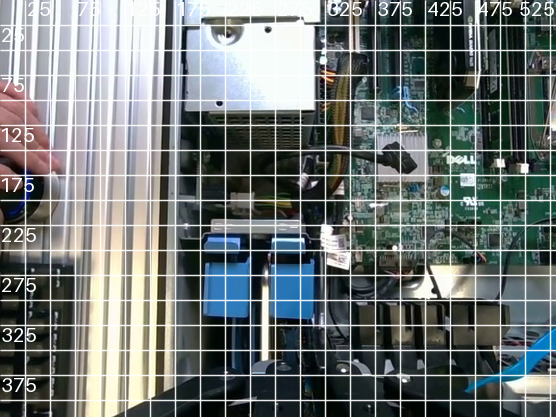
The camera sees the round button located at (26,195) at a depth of 302 mm.
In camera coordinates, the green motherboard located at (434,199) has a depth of 303 mm.
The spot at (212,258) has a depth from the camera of 168 mm.
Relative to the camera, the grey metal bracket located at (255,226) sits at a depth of 168 mm.
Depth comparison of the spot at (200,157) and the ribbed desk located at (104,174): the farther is the ribbed desk located at (104,174).
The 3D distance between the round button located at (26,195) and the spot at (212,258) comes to 238 mm.
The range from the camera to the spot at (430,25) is 313 mm.
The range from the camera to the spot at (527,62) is 308 mm.
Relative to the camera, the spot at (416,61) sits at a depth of 312 mm.
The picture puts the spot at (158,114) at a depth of 341 mm.
